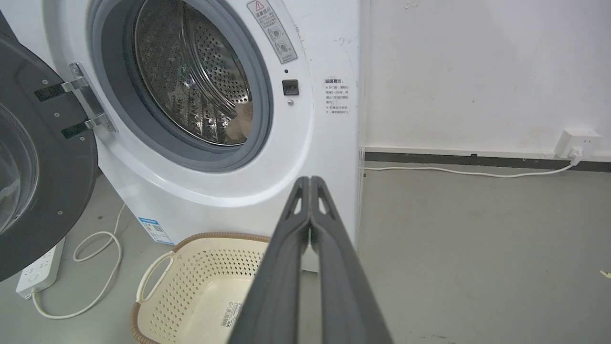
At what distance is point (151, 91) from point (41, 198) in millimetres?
289

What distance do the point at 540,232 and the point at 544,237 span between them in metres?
0.02

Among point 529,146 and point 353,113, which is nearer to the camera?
point 353,113

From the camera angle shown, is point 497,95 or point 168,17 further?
point 497,95

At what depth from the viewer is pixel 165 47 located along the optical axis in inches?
18.64

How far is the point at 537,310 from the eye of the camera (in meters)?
0.48

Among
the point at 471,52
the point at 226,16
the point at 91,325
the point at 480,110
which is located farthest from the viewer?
the point at 480,110

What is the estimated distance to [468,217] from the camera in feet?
2.29

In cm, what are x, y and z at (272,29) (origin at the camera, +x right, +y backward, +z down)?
(-3.9, -29.7, -17.9)

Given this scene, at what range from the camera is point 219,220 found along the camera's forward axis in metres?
0.55

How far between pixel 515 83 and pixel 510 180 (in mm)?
323

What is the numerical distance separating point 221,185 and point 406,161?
0.72m

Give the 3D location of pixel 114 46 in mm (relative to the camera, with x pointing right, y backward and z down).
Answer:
(-337, -405, -219)

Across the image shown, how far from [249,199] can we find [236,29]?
31.1 cm

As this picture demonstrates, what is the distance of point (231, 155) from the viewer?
446 mm

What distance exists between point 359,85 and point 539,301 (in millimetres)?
641

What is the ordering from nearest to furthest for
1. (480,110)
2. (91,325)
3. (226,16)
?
(226,16), (91,325), (480,110)

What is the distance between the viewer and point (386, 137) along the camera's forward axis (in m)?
0.90

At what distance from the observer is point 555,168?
30.90 inches

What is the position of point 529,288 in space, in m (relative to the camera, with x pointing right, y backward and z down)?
(0.525, -0.516, 0.278)

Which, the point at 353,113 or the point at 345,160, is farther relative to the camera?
the point at 345,160

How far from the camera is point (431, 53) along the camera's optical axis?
27.62 inches

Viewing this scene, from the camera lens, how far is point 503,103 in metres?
0.73
